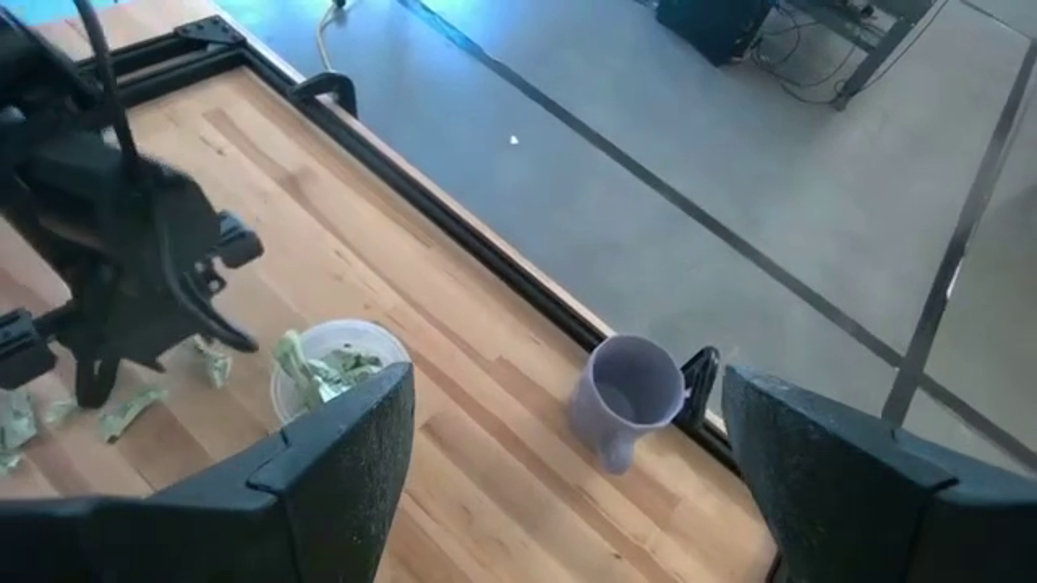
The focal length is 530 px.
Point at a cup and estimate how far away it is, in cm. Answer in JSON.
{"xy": [627, 397], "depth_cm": 51.1}
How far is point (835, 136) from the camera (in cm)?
247.0
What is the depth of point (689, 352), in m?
1.629
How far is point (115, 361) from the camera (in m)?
0.378
